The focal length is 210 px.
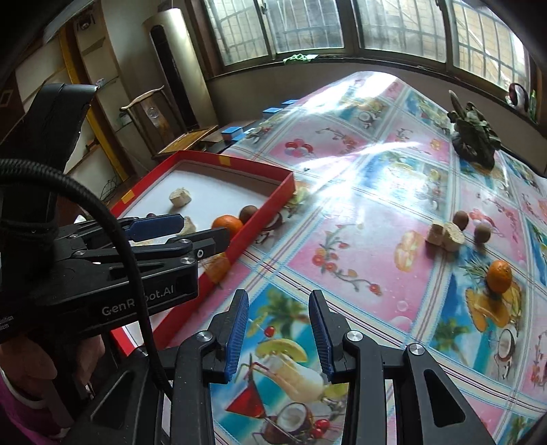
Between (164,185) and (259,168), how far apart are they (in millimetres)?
189

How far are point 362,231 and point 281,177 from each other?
4.66 inches

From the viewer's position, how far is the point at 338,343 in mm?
74

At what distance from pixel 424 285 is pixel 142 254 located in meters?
0.211

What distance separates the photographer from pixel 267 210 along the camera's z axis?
220 millimetres

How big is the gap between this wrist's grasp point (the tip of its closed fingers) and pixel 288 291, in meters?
0.052

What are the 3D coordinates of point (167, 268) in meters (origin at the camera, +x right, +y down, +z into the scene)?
(-0.043, 0.010, 0.077)

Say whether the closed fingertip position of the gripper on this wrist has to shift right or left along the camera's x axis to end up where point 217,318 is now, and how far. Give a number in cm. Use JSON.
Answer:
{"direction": "left", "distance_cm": 2.8}

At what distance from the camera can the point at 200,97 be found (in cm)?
144.3

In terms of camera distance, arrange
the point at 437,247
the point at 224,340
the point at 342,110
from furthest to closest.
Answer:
1. the point at 342,110
2. the point at 437,247
3. the point at 224,340

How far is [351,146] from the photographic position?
30.7cm

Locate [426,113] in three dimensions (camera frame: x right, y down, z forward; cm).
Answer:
(35.2, -30.2, 32.5)

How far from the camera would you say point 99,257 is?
7.4cm

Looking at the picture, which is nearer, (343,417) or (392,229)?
(343,417)

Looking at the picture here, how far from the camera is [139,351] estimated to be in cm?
6.3

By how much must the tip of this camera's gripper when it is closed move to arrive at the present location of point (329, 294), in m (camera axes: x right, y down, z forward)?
(0.044, 0.007, 0.042)

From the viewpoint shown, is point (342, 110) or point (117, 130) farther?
point (117, 130)

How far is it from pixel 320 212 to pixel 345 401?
0.623ft

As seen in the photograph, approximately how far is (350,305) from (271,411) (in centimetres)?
10.5

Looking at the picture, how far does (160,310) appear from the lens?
74 mm

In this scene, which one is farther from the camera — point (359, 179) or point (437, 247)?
point (359, 179)

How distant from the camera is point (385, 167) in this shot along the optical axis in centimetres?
26.3

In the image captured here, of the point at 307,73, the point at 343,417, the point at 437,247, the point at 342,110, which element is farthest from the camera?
the point at 307,73

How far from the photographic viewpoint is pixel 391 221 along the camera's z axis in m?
0.203

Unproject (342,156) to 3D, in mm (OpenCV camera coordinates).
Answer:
(105, -135, 299)

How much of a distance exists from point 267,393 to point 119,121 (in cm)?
205.8

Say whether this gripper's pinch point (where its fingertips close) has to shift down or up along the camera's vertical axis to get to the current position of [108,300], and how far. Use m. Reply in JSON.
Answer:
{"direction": "up", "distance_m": 0.017}
